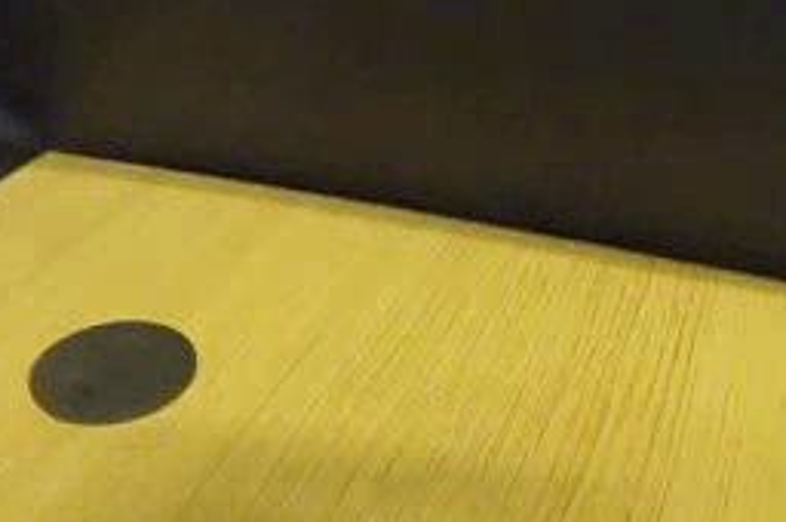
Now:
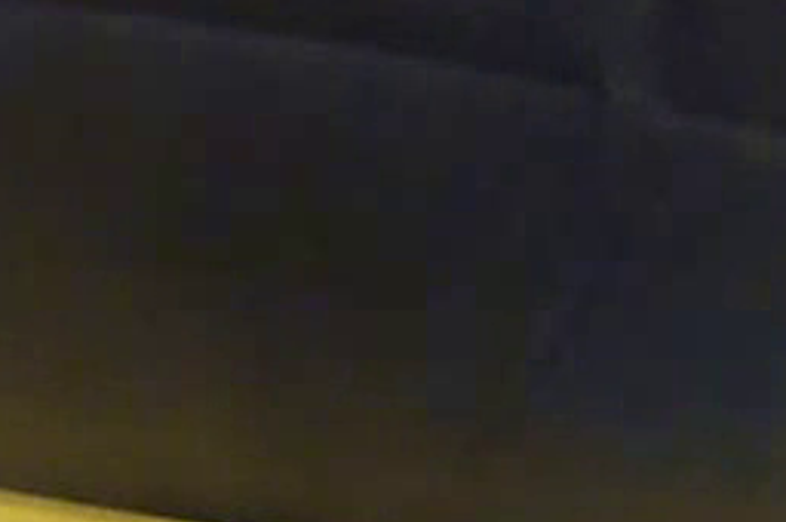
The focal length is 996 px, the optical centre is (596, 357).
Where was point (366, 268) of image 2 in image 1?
out of view
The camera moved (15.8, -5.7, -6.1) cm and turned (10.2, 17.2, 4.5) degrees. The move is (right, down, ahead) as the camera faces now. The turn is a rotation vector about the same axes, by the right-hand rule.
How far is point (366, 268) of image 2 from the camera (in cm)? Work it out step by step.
Same point in image 1: out of view, so can't triangulate
Depth ≈ 31.3 cm
